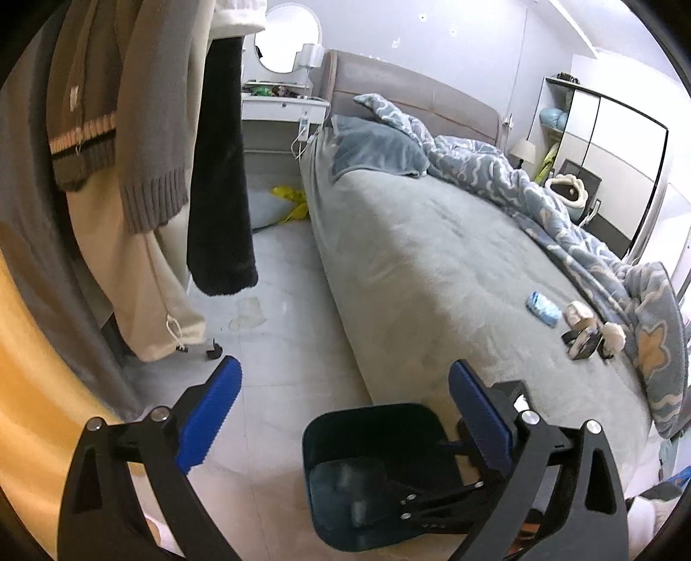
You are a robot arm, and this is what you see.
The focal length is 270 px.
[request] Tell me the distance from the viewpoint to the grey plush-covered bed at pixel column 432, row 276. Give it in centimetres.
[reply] 45.8 centimetres
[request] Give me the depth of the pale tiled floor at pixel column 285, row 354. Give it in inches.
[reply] 29.7 inches
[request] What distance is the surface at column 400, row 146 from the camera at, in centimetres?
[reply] 99.3 centimetres
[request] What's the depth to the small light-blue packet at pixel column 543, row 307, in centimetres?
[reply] 38.0 centimetres
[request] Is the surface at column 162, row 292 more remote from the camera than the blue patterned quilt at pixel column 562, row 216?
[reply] no
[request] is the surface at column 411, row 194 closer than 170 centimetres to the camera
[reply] yes
